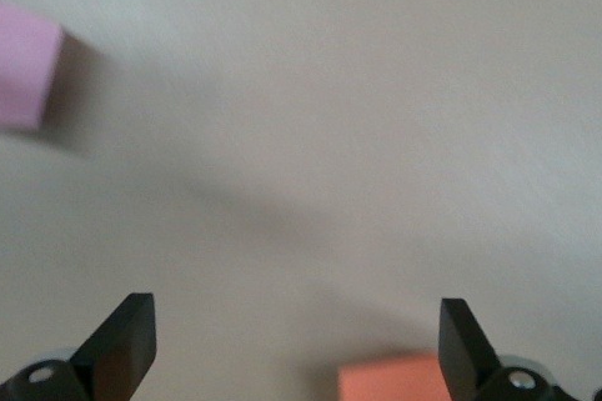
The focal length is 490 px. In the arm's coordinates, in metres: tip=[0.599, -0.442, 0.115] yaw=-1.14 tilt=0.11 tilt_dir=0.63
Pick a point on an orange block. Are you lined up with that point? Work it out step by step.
Orange block: pixel (391, 394)
Going straight down, the gripper lands at: (316, 247)
Gap right in the picture: about 0.040 m
Gap up in the picture: about -0.073 m
Picture right, in the arm's axes = (cos(yaw), sin(yaw)) = (cos(-1.14), sin(-1.14)) = (0.418, -0.909)
Picture up, in the arm's axes = (-sin(yaw), cos(yaw)) = (0.909, 0.418)
Move = gap right * picture right + gap up * picture up = 0.040 * (0.418, -0.909) + (-0.073) * (0.909, 0.418) = (-0.050, -0.067) m
New position = tip + move = (0.599, -0.442) + (-0.050, -0.067) = (0.549, -0.509) m
Distance to move = sqrt((-0.050)^2 + (-0.067)^2) = 0.084 m
Lined up (within 0.02 m)? 0.084 >= 0.02, so no
